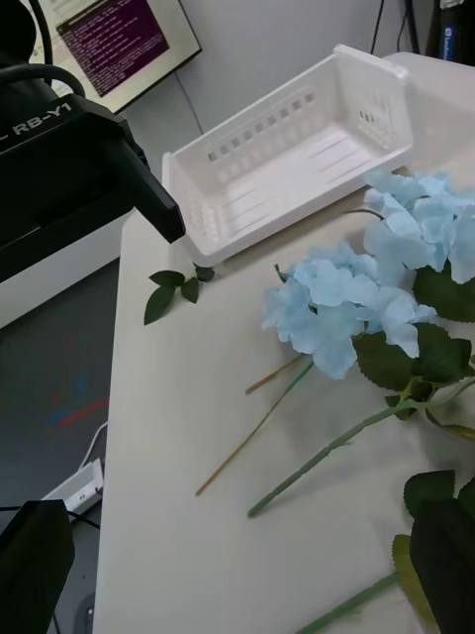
**Determine whether the slatted white basket at pixel x=297, y=149 is located at a distance greater than 1 metre from the camera.**
nope

**Which of the point at x=309, y=1 and the point at x=204, y=501 is at the greater distance from the camera?**
the point at x=309, y=1

**Give me the depth of the point at x=228, y=20.**
around 1.925 metres

**Which one is less deep in the scene, the point at x=350, y=204 or the point at x=233, y=477?**
the point at x=233, y=477

**What's the z-distance of the point at x=155, y=504 from the camera?**
around 0.396 metres

**Guess how far the point at x=348, y=419 is from the lens.**
around 0.356 metres

